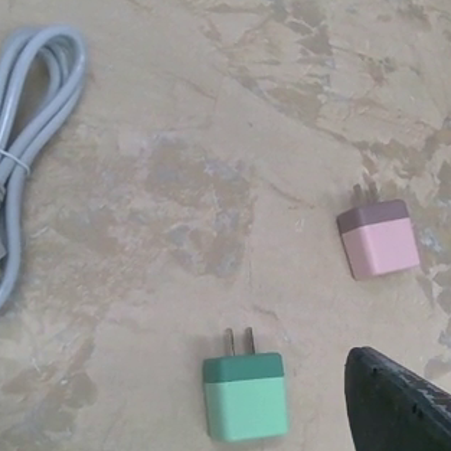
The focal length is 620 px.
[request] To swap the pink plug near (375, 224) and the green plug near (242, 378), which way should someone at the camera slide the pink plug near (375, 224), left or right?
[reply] left
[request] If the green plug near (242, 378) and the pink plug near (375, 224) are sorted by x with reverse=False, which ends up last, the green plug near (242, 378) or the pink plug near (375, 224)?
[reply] the pink plug
